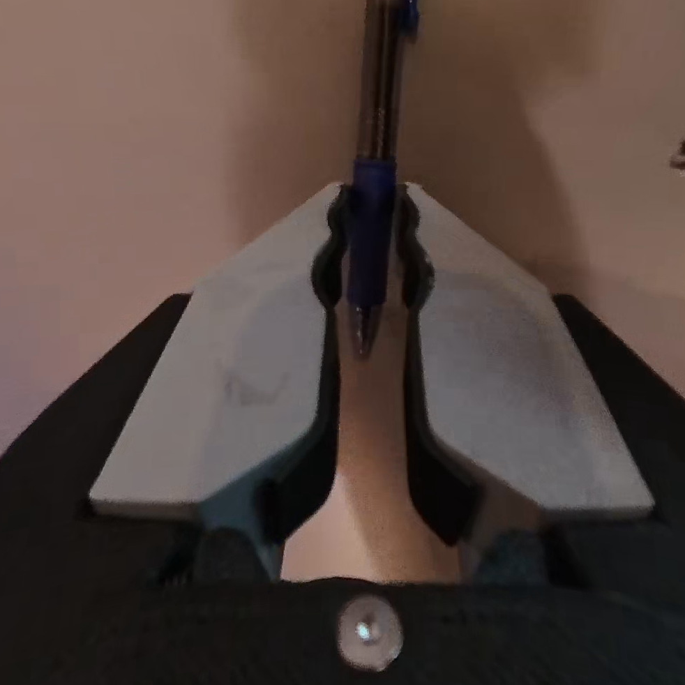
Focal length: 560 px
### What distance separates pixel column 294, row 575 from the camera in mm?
212

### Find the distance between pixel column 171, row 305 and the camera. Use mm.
95

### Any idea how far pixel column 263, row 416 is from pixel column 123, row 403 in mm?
19

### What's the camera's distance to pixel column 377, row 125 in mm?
135

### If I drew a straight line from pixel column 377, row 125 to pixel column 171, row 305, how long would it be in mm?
74

